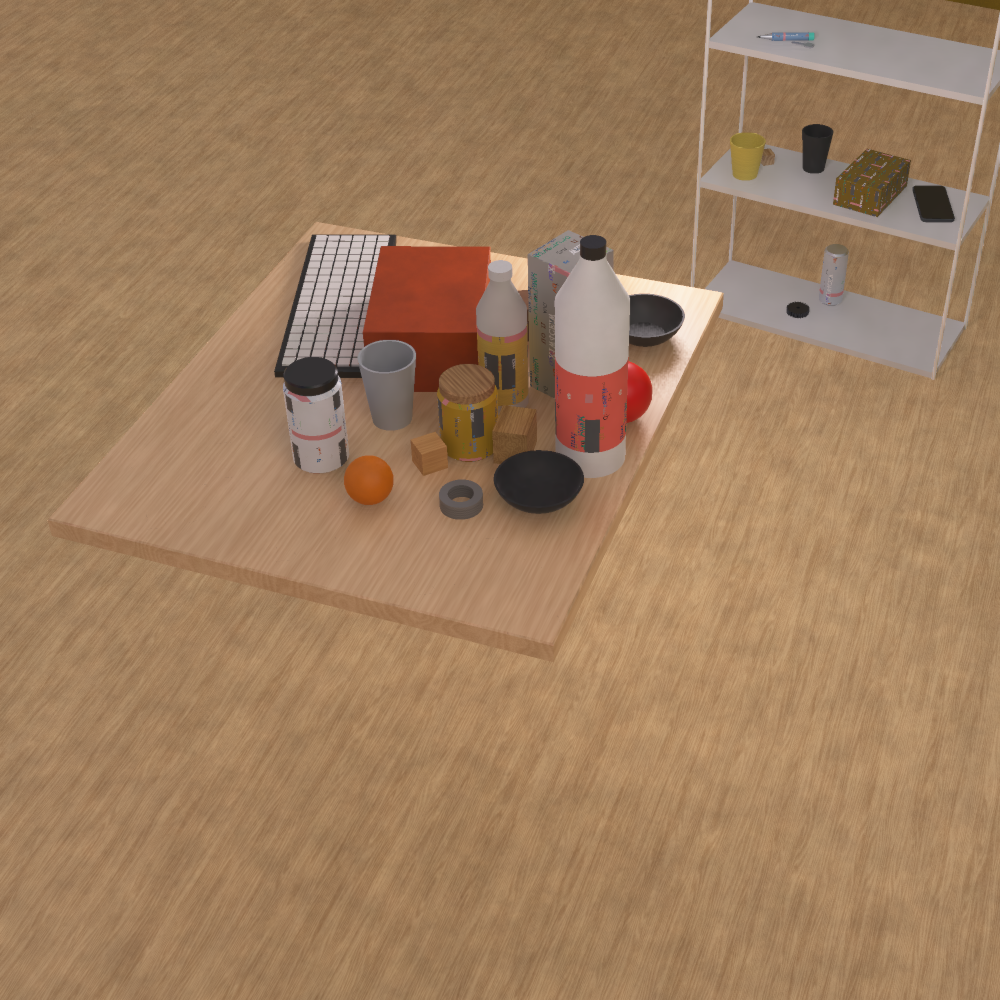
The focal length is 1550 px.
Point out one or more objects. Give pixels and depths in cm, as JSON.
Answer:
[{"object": "block", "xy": [429, 453], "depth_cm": 192.0}]

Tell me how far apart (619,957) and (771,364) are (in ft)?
5.018

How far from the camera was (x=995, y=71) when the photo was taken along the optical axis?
2981 millimetres

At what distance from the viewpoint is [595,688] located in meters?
2.656

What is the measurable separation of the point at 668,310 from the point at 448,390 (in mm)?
425

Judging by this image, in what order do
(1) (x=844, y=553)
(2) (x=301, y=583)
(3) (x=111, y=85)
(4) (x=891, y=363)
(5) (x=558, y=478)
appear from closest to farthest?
(2) (x=301, y=583) < (5) (x=558, y=478) < (1) (x=844, y=553) < (4) (x=891, y=363) < (3) (x=111, y=85)

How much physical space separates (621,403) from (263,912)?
1.000 meters

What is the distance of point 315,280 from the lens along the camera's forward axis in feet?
7.424

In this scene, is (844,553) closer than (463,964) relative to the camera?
No

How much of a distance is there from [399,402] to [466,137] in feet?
7.857

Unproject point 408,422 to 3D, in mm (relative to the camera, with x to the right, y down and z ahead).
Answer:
(-119, -101, 2016)

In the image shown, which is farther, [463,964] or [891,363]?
[891,363]

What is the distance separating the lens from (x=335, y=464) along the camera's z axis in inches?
76.30

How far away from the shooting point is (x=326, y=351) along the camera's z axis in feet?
6.979

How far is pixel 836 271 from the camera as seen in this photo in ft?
11.311

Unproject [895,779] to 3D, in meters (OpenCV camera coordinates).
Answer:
(0.635, 0.449, 2.488)

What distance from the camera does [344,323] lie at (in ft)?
7.132

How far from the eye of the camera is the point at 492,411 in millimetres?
1918
